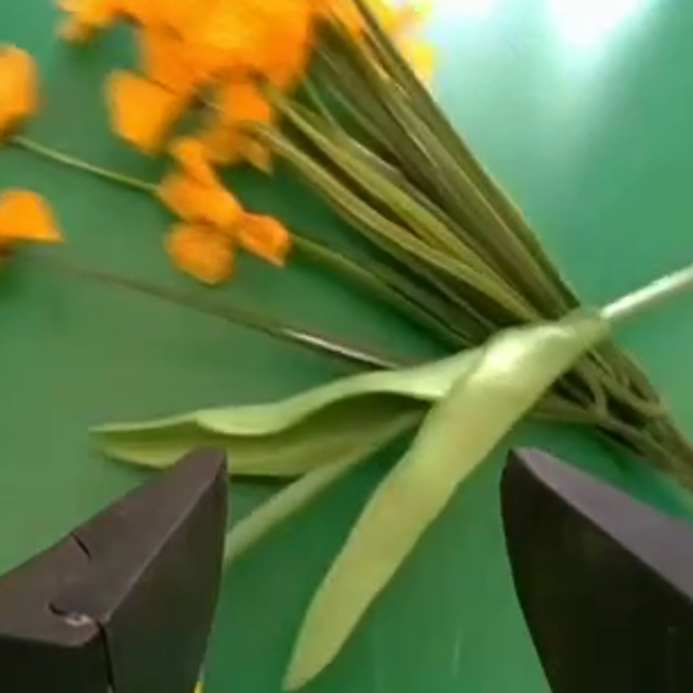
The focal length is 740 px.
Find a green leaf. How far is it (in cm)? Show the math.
Location: (524, 358)
Endpoints: (300, 630), (563, 319)
Size in pixels = sqrt((563 - 300)^2 + (630 - 319)^2) = 407 px
Real size: about 9.6 cm
Distance = focal length * real size / size in pixels = 740 * 9.6 / 407 = 17.5 cm
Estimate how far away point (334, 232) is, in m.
0.196
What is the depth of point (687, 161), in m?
0.247
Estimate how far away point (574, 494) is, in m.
0.085
